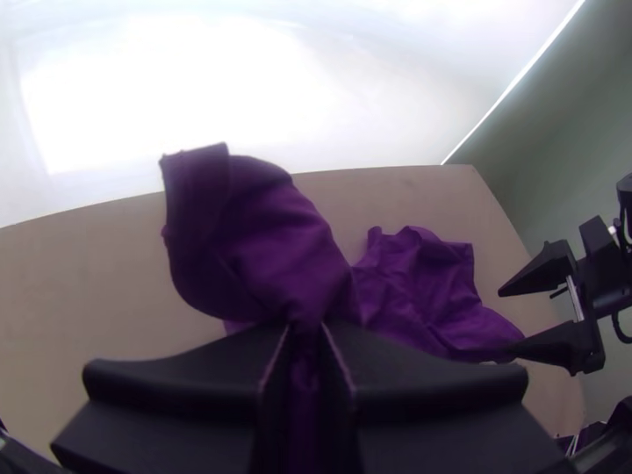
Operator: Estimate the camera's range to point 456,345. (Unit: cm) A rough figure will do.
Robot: 32 centimetres.
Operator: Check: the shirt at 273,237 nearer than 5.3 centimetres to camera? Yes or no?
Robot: No
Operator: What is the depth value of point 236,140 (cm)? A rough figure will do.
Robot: Somewhere near 60 centimetres.
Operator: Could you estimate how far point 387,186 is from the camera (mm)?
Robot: I'd estimate 492 millimetres.
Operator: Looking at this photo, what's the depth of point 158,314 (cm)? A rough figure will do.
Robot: I'd estimate 26 centimetres.
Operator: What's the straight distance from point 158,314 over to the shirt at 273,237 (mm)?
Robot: Roughly 217 millimetres.
